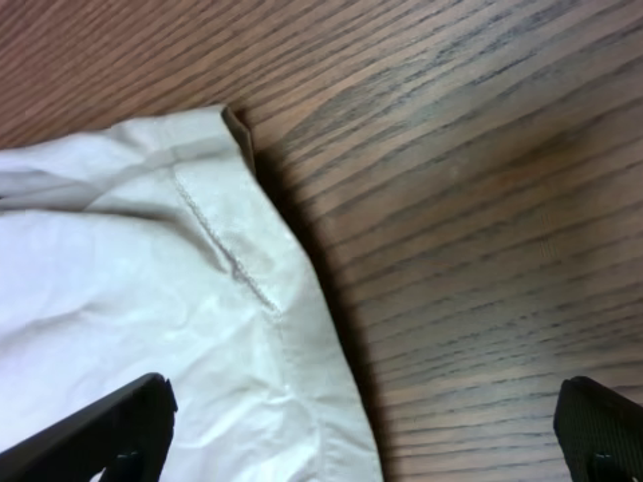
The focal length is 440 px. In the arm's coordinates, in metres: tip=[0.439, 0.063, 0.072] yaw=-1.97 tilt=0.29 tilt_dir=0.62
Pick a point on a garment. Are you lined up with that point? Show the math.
Garment: pixel (125, 267)
Spot straight below the gripper: (415, 274)
Error right in the picture ≈ -0.130 m
Error up in the picture ≈ -0.007 m
Picture right, in the arm's axes = (cos(yaw), sin(yaw)) = (cos(-1.97), sin(-1.97)) = (-0.389, -0.921)
Picture up, in the arm's axes = (-sin(yaw), cos(yaw)) = (0.921, -0.389)
Move = error right × picture right + error up × picture up = -0.130 × (-0.389, -0.921) + (-0.007) × (0.921, -0.389) = (0.044, 0.122) m
Goal = tip + move = (0.439, 0.063) + (0.044, 0.122) = (0.483, 0.185) m
Length of the move = √(0.044² + 0.122²) = 0.130 m
Lined up (within 0.02 m)? 0.130 ≥ 0.02, so no
